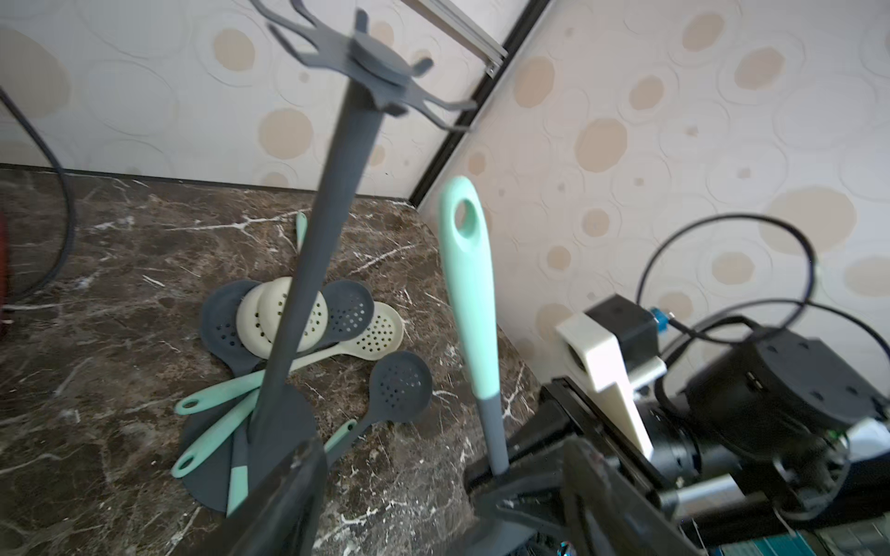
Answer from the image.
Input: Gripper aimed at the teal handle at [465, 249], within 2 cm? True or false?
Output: false
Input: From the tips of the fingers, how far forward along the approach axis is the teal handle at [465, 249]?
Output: about 0.045 m
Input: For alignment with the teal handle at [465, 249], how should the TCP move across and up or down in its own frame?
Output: right: 0.009 m, then up: 0.044 m
